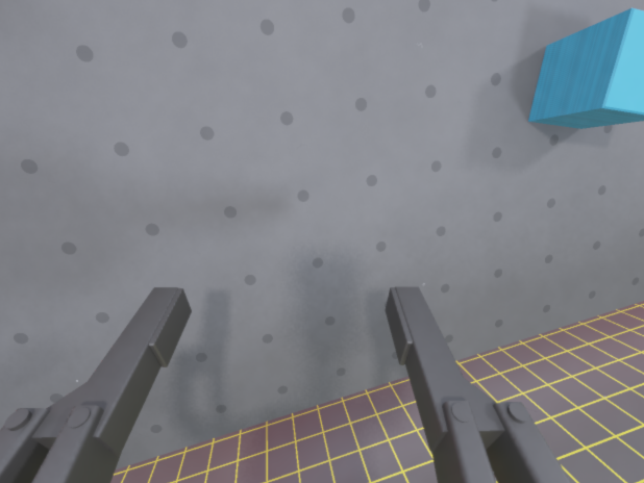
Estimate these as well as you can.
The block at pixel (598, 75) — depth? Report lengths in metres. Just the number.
0.158
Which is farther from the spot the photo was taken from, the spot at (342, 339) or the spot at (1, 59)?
spot at (342, 339)
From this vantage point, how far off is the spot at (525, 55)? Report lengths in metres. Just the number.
0.187
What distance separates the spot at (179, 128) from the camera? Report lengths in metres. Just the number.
0.158
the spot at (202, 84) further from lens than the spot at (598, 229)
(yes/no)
no
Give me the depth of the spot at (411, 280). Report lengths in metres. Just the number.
0.212
